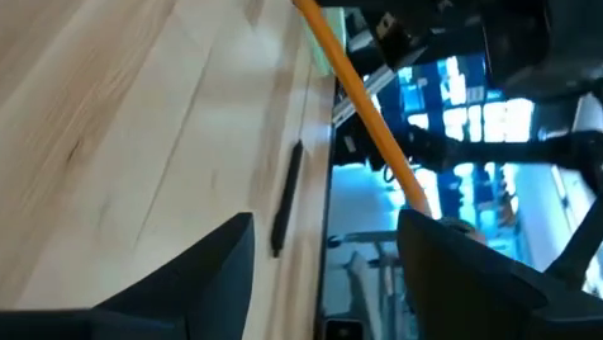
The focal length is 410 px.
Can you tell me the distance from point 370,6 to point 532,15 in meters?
0.075

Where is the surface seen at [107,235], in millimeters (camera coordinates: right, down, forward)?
(-90, 30, 187)

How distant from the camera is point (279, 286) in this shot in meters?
0.368

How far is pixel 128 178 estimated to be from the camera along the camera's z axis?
0.205m

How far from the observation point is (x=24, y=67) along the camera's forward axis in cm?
15.6

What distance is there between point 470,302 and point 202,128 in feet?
0.752

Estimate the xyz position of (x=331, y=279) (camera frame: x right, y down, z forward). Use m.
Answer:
(0.036, 0.134, 0.508)

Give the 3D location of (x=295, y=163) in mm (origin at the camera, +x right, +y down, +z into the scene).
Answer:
(-6, -8, 429)

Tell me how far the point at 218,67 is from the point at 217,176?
3.29 inches

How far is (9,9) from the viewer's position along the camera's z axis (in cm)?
15.2

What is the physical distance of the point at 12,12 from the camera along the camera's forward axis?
153mm

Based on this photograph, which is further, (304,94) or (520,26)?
(304,94)

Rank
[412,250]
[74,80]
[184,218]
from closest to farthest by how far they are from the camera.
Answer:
[412,250], [74,80], [184,218]

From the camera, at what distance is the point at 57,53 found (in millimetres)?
171

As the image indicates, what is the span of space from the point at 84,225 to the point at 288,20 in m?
0.368

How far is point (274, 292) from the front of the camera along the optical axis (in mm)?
355

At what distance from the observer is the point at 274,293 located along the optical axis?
35.4 cm

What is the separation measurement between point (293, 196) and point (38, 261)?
10.60 inches

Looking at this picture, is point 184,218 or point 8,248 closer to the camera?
point 8,248

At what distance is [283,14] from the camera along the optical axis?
45.8cm

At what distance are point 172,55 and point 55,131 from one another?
10.4 centimetres

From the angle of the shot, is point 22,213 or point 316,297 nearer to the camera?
point 22,213

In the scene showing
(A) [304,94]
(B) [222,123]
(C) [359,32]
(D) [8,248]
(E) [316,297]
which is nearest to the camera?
(D) [8,248]
